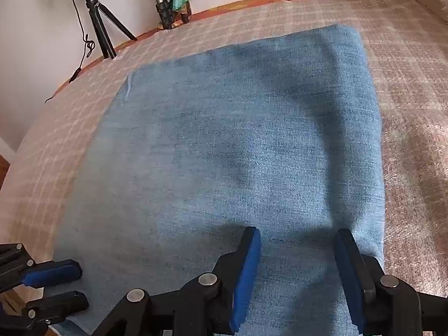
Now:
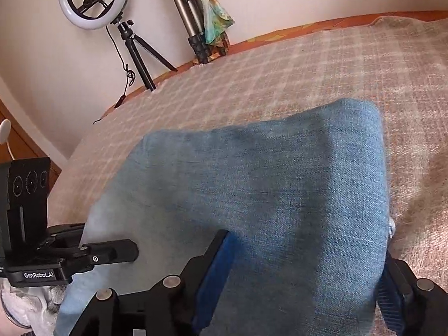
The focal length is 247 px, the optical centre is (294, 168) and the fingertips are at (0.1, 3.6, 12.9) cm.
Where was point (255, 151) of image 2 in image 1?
[263, 62]
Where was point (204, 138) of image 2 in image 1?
[201, 59]
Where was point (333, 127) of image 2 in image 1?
[333, 43]
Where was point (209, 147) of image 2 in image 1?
[208, 66]
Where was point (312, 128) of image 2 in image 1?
[315, 43]
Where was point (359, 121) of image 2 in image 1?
[351, 39]
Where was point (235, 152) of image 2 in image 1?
[240, 66]
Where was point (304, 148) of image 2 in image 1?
[311, 56]
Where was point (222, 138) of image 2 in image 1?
[221, 56]
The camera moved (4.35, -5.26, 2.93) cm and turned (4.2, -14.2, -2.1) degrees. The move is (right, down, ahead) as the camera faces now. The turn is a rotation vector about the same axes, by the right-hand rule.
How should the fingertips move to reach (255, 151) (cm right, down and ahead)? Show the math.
Same point in image 1: (263, 62)
Lens distortion: small
Corrected for the turn = (263, 62) rotated by (-4.2, 14.2, 2.1) degrees = (328, 83)
Disparity in x = 328 - 255 = 73 px
Pixels from centre = 328 - 294 = 34 px
Depth = (focal length * move right - pixels from centre * move ahead) / disparity = (247 * 4.35 - 34 * 2.93) / 73 = (1074.45 - 99.62) / 73 = 974.83 / 73 = 13.4 cm
Right of the camera = (x - centre x) * depth / focal length = (255 - 294) * 13.4 / 247 = -2.1 cm
Down from the camera = (y - centre y) * depth / focal length = (151 - 168) * 13.4 / 247 = -0.9 cm
From the fingertips = (right, down, depth) - fingertips = (-2.1, -0.9, 13.4) - (0.1, 3.6, 12.9) = (-2.2, -4.5, 0.5) cm
Between the fingers? no
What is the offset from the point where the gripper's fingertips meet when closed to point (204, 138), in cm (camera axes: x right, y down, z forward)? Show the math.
Same point in image 1: (201, 59)
Lens distortion: large, but it mostly cancels out here
Corrected for the turn = (201, 59) rotated by (-4.2, 14.2, 2.1) degrees = (271, 83)
Disparity in x = 271 - 204 = 67 px
Pixels from centre = 271 - 294 = -23 px
Depth = (focal length * move right - pixels from centre * move ahead) / disparity = (247 * 4.35 - (-23) * 2.93) / 67 = (1074.45 - (-67.39)) / 67 = 1141.84 / 67 = 17.0 cm
Right of the camera ≈ -6.5 cm
Down from the camera ≈ -2.1 cm
From the fingertips = (right, down, depth) - fingertips = (-6.5, -2.1, 17.0) - (0.1, 3.6, 12.9) = (-6.6, -5.7, 4.1) cm
Between the fingers? no
